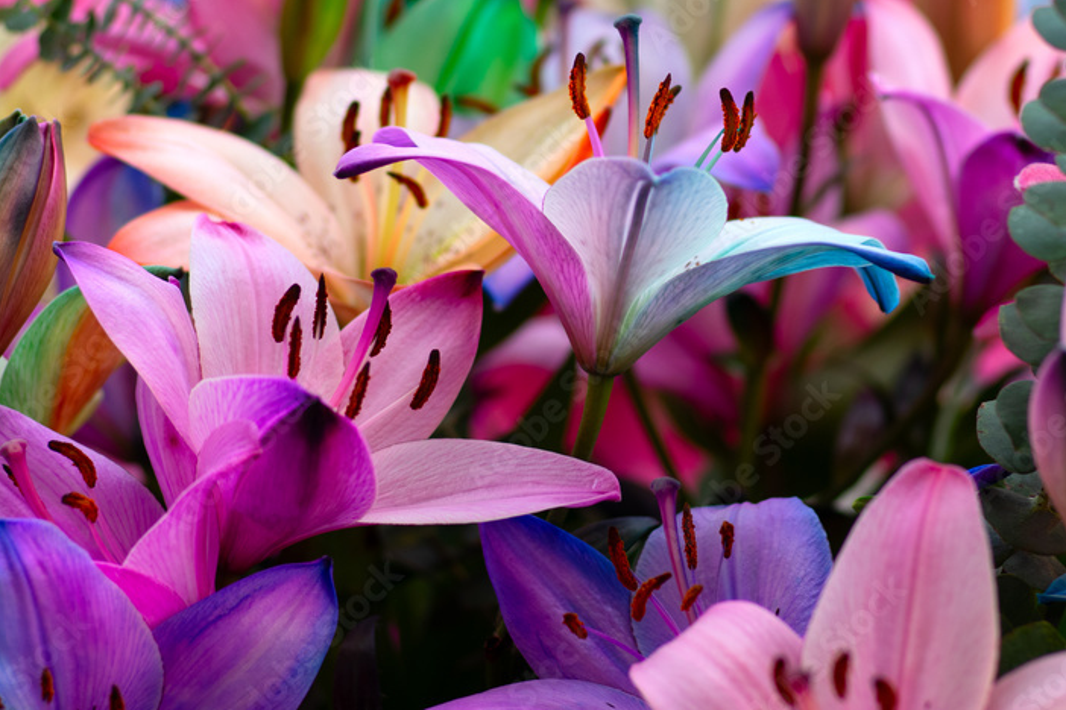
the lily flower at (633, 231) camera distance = 46.8 centimetres
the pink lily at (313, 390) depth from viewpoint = 49.1 centimetres
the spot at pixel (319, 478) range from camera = 44.3 centimetres
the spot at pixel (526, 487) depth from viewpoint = 46.4 centimetres
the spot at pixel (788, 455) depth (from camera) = 65.1 centimetres
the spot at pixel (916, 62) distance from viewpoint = 64.7 centimetres
